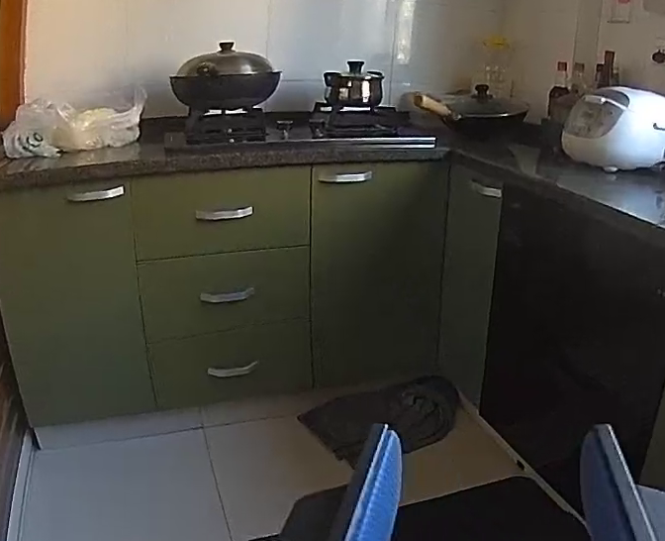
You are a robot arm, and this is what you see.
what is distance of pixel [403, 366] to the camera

6.1 feet.

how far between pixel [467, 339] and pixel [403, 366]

0.9 feet.

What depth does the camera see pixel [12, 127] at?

5.0 feet.

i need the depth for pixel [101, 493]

4.8 feet.

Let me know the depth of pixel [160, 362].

5.4 feet.

